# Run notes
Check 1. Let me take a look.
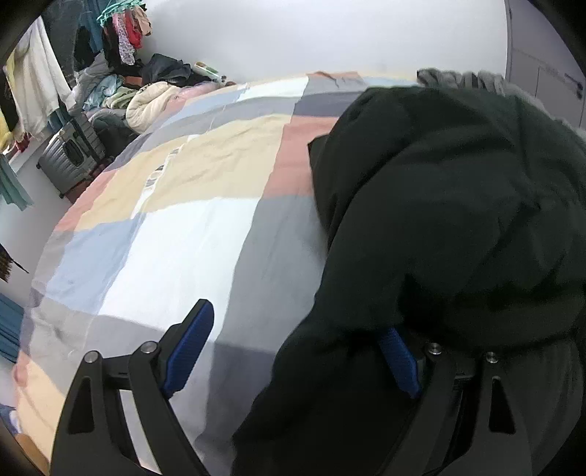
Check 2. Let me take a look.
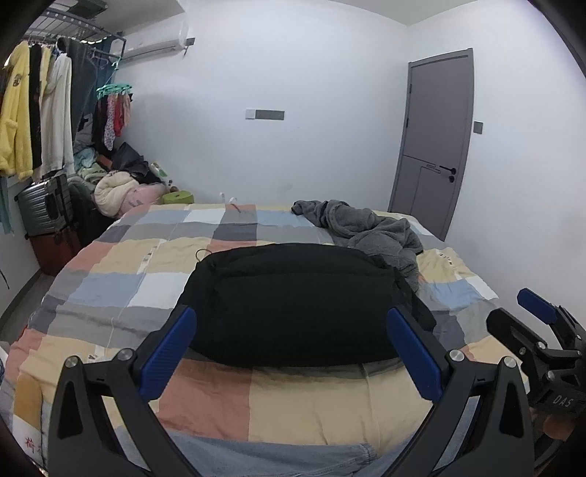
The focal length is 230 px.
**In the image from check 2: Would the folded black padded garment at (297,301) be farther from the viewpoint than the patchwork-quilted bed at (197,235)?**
No.

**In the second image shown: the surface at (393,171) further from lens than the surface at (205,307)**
Yes.

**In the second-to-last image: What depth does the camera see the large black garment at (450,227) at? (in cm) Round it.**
7cm.

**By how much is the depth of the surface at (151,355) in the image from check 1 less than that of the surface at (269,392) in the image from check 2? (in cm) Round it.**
30cm.

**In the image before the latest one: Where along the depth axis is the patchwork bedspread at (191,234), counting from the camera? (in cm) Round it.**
23cm.

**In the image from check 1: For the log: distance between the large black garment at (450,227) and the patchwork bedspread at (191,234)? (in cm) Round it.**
23cm.

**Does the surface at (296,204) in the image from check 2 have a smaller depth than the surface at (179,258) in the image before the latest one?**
No.

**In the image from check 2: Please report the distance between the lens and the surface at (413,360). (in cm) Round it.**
8cm.

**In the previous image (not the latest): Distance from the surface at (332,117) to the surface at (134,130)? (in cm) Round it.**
147cm.

